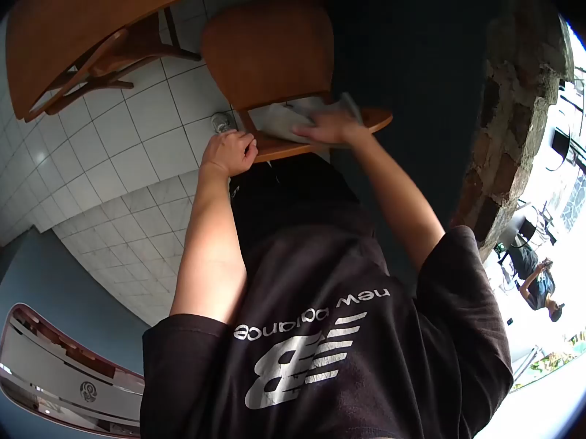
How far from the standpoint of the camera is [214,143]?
0.423 m

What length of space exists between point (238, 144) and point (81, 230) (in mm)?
2277

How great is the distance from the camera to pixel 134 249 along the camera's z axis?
179.5 cm

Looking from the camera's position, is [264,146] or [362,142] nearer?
[362,142]

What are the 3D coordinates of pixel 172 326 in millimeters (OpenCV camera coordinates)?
(-123, 111, 190)

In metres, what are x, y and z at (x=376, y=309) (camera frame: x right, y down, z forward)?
(0.086, 0.092, 0.206)

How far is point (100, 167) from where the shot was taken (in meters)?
1.044

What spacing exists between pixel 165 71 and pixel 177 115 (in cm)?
26.6

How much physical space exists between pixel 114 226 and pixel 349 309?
2163 mm

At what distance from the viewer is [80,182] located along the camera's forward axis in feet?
3.520

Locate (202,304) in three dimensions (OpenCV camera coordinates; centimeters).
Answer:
(-9.2, 8.8, 20.7)

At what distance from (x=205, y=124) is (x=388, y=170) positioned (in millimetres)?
1045

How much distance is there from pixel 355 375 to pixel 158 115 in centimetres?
132.8

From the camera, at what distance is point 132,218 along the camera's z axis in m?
1.576

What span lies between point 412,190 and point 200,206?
1.100 feet

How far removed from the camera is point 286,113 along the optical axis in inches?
18.56

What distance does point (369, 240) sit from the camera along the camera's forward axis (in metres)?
0.495

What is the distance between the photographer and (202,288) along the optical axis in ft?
0.712

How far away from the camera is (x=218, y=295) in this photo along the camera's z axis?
8.63 inches
